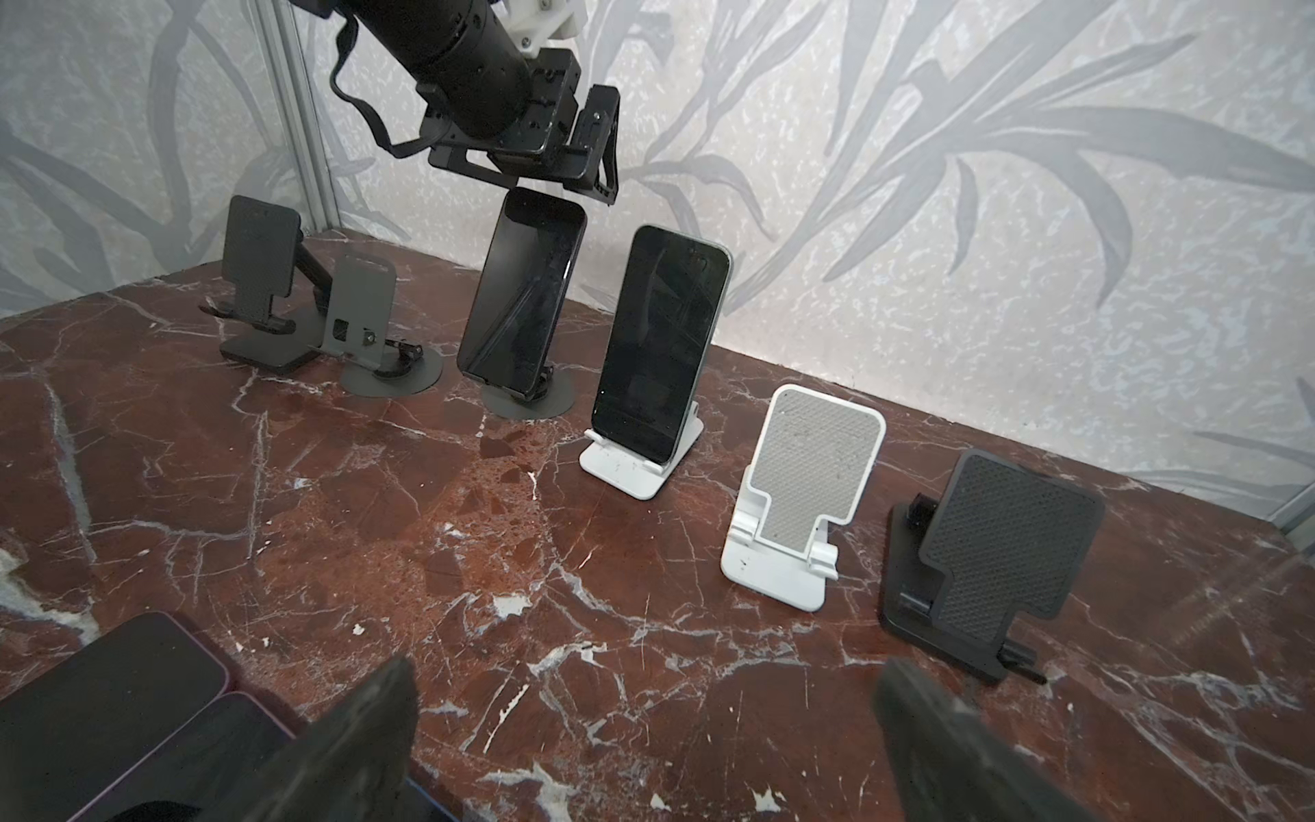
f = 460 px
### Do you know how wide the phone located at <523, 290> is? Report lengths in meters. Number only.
0.073

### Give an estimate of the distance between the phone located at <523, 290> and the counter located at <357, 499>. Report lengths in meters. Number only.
0.183

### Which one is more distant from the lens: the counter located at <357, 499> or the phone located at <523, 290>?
phone

